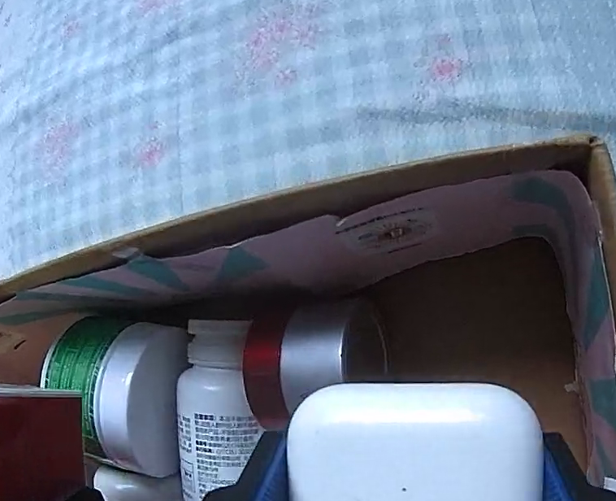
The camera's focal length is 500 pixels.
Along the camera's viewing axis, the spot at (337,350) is 0.161 m out.
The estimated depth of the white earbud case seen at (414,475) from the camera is 0.092 m.
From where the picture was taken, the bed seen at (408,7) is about 0.217 m away.
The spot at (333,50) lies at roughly 0.229 m from the camera.
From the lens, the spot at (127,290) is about 0.187 m away.
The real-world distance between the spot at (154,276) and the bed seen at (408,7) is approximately 0.166 m.
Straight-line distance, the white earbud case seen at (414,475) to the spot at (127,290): 0.136 m.
